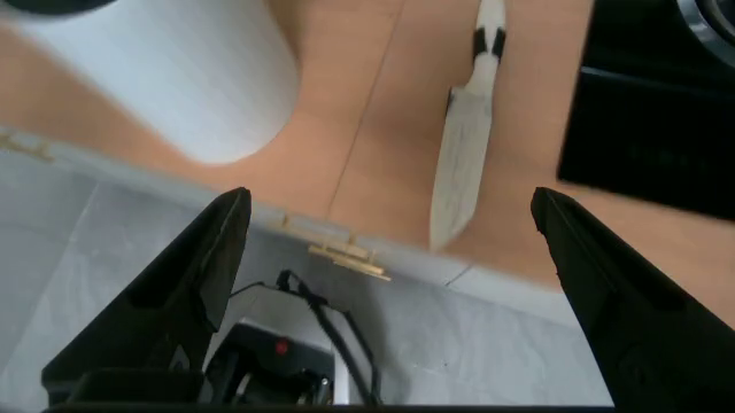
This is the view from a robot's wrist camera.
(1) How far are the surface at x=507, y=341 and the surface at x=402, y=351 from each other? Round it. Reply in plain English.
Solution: Estimated: 30 cm.
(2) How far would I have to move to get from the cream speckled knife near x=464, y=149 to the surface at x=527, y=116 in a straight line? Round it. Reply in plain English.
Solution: About 8 cm apart.
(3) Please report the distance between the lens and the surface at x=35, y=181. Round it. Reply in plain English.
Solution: 117 cm from the camera.
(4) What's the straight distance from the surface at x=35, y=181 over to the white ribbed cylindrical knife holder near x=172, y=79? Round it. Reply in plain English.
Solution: Around 128 cm.
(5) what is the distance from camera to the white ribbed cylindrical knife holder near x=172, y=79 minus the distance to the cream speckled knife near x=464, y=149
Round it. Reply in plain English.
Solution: Just about -11 cm.
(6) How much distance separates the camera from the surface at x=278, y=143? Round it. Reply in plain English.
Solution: I'd say 41 cm.
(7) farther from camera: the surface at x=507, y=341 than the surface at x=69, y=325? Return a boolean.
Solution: false
